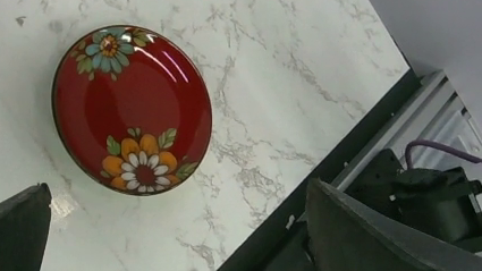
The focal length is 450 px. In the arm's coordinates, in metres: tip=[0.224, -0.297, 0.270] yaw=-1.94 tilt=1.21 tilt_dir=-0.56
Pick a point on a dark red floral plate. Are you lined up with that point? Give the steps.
Dark red floral plate: pixel (132, 108)
Going straight down, the gripper lands at: (41, 239)
Error right in the picture ≈ 0.069 m
Error up in the picture ≈ 0.120 m
Picture right, in the arm's axes = (cos(yaw), sin(yaw)) = (cos(-1.94), sin(-1.94)) = (-0.361, -0.933)
Picture up, in the arm's axes = (-sin(yaw), cos(yaw)) = (0.933, -0.361)
Move = error right × picture right + error up × picture up = 0.069 × (-0.361, -0.933) + 0.120 × (0.933, -0.361) = (0.087, -0.108) m
New position = tip + move = (0.224, -0.297) + (0.087, -0.108) = (0.311, -0.405) m
Distance to move = √(0.087² + (-0.108)²) = 0.139 m
Lined up (within 0.02 m)? 0.139 ≥ 0.02, so no
